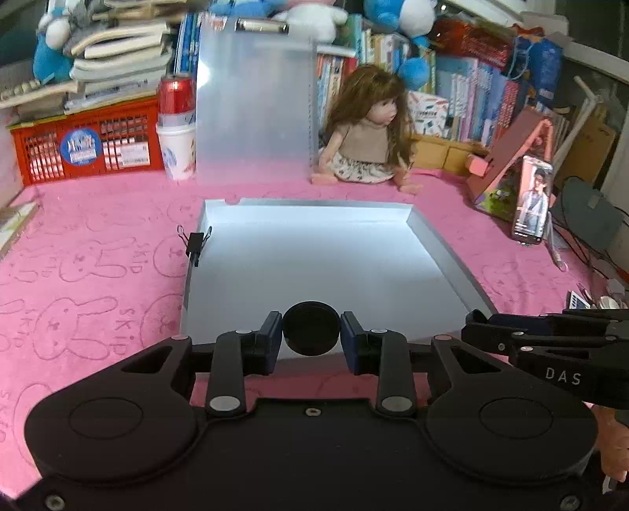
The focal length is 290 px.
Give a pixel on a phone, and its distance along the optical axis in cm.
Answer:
[532, 201], 44.1 cm

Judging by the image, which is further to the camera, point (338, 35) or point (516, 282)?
point (338, 35)

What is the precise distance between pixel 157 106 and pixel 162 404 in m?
0.517

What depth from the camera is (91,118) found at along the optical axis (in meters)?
0.391

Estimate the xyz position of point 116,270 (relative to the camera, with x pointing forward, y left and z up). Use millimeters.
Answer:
(278, 221, -25)

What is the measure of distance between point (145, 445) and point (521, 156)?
0.632 meters

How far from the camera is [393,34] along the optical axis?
51.3 cm

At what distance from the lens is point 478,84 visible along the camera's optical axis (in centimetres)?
57.6

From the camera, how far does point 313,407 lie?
2.38 inches

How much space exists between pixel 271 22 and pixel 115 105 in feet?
1.038

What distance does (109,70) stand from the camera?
347 millimetres

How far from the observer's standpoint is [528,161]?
16.93 inches

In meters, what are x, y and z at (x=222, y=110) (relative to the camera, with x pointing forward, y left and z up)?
(0.447, 0.154, 0.235)

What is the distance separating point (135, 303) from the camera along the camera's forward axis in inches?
9.85

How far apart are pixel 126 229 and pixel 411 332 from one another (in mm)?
372

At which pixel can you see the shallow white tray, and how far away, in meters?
[433,232], 0.376 meters

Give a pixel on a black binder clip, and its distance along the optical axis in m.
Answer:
(195, 246), 0.280 m

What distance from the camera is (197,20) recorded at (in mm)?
362

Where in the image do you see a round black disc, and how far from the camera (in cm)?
[311,328], 15.1 cm

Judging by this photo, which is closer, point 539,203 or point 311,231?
point 311,231

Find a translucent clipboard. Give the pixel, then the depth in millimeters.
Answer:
(256, 106), 469 millimeters

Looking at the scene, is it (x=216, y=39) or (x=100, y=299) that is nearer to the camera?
(x=100, y=299)

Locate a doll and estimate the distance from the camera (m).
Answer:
[368,126], 0.501 m
